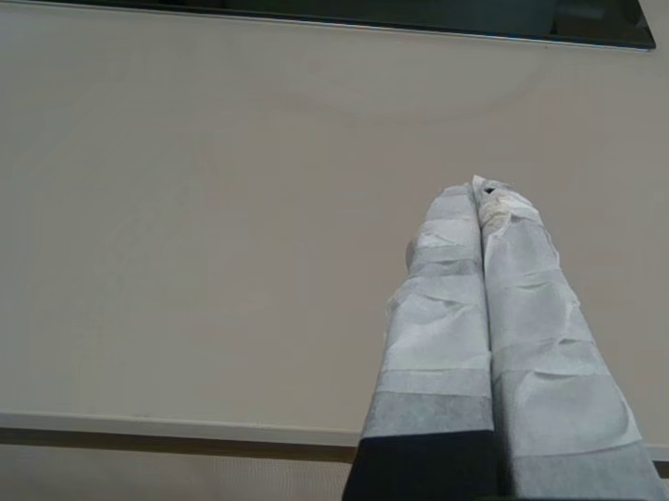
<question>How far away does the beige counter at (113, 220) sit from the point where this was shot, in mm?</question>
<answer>303 mm.</answer>
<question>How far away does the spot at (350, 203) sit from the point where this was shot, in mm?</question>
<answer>301 mm.</answer>
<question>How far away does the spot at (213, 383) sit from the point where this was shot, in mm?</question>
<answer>250 mm.</answer>
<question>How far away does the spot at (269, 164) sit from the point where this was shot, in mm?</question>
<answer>319 mm.</answer>
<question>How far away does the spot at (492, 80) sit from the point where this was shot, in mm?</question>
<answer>353 mm.</answer>
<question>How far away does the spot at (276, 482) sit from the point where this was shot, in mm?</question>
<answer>247 mm.</answer>
